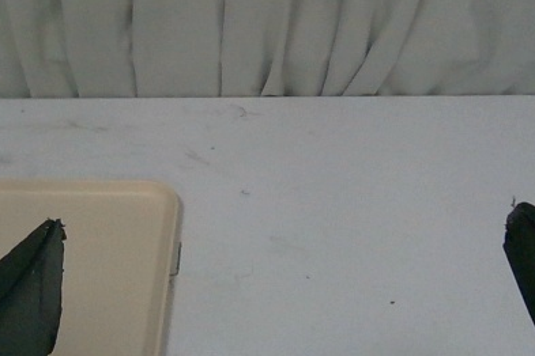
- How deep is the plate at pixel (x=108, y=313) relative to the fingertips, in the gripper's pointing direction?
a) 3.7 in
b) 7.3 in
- b)
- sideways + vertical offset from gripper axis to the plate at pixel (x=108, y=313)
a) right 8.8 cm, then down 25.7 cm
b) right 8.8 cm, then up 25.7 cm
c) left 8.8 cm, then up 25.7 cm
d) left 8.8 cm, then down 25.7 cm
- d)
